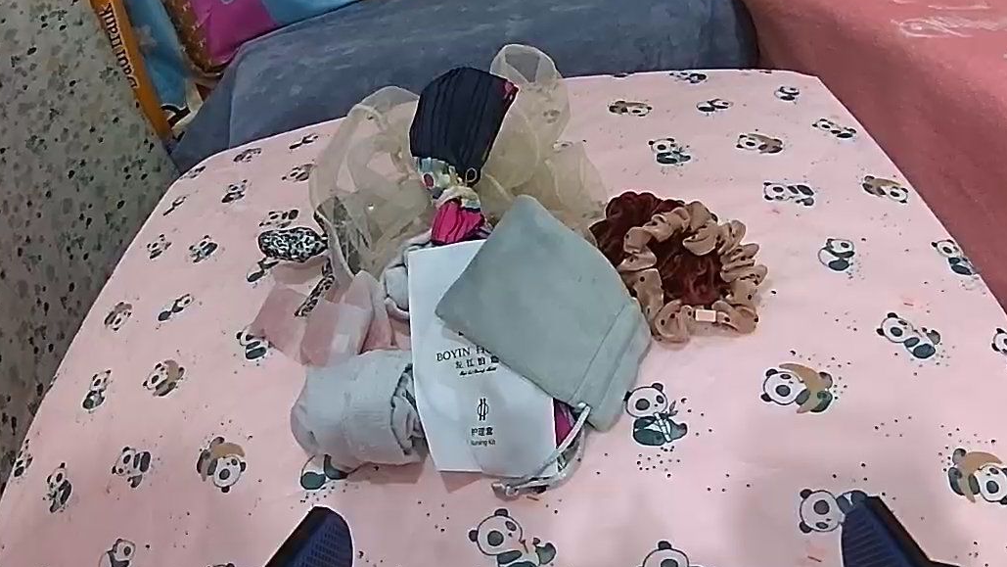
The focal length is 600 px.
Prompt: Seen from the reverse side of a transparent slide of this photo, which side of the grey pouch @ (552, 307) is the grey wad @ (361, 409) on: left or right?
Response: Right.

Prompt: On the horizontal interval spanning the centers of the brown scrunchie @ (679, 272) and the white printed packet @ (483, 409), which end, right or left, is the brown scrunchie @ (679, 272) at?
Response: Right.

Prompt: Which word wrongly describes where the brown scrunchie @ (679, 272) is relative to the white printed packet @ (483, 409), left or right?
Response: Left.

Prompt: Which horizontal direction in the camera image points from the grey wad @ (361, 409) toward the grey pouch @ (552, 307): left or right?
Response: Right.

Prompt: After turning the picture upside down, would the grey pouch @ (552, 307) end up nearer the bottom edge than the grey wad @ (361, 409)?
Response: Yes.

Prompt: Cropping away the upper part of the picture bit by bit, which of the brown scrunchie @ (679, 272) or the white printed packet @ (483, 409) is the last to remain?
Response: The white printed packet.

